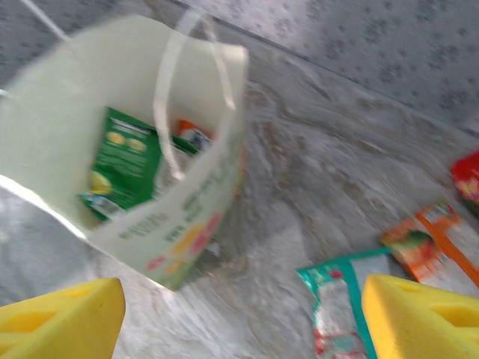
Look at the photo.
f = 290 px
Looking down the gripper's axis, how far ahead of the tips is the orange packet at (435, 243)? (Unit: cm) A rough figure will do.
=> Approx. 26cm
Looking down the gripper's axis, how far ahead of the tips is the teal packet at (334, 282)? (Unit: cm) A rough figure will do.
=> Approx. 21cm
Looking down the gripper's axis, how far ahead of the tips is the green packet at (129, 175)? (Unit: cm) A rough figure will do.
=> Approx. 24cm
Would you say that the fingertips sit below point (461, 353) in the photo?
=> No
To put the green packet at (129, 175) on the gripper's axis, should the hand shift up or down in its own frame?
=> Down
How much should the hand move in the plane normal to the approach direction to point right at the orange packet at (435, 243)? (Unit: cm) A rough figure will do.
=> Right: 28cm, then down: 19cm
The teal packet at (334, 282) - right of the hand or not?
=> Yes
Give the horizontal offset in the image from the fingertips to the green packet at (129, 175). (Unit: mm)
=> Left: 131mm
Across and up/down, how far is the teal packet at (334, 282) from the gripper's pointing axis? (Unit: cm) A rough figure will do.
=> Right: 12cm, then down: 21cm
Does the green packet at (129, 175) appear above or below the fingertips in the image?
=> Above
